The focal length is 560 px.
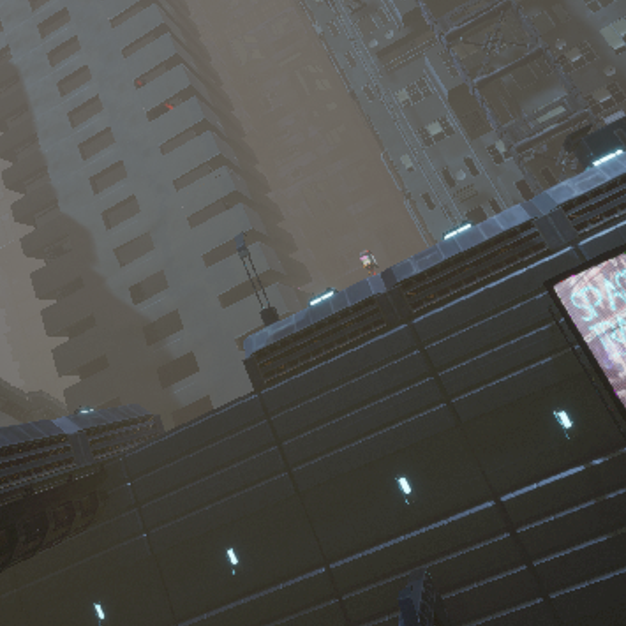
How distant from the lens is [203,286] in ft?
123

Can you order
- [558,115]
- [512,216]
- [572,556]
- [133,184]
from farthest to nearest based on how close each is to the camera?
[133,184]
[558,115]
[512,216]
[572,556]

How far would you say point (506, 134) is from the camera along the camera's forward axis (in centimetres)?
3066

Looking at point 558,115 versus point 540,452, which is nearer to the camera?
point 540,452

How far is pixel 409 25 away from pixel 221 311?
2239 centimetres

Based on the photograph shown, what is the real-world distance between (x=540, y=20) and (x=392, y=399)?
27.0 m

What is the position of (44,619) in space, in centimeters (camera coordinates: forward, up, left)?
(2303, -1137, 1025)

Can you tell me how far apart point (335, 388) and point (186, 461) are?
628 centimetres

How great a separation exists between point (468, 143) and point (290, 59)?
4608 centimetres

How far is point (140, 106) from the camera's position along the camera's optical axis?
39.3m

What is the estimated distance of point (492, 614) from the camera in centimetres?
1908

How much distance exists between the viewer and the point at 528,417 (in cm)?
1913

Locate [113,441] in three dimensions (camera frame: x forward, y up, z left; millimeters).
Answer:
(22960, -4890, 7921)

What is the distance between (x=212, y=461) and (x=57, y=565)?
7.50 metres

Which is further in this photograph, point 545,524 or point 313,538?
point 313,538

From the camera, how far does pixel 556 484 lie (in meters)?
18.7

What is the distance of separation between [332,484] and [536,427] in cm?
696

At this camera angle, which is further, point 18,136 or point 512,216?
point 18,136

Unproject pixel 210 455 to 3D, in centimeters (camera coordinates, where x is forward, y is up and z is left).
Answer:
(2149, -501, 379)

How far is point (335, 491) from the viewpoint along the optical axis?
20.5m

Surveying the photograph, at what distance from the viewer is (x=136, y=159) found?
1541 inches

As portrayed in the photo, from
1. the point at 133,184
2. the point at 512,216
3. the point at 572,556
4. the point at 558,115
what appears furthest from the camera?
the point at 133,184

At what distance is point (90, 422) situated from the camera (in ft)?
73.7
